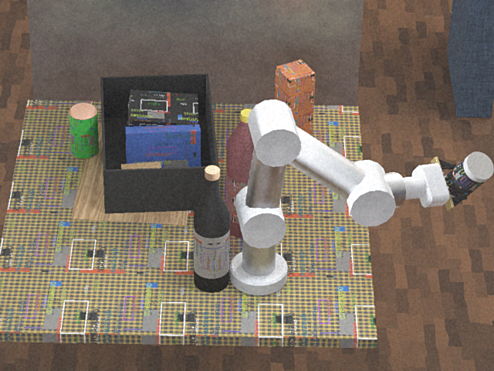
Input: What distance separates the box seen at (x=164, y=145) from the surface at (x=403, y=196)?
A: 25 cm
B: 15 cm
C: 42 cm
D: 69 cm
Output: D
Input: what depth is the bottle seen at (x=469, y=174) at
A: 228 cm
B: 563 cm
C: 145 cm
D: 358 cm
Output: D
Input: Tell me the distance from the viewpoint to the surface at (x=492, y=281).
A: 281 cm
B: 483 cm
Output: B
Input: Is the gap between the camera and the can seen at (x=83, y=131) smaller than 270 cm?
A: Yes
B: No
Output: B
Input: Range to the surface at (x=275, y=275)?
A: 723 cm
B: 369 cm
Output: B
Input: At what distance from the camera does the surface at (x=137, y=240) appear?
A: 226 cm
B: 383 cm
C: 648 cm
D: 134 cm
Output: B
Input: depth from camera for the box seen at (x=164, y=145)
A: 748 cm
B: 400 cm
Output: B
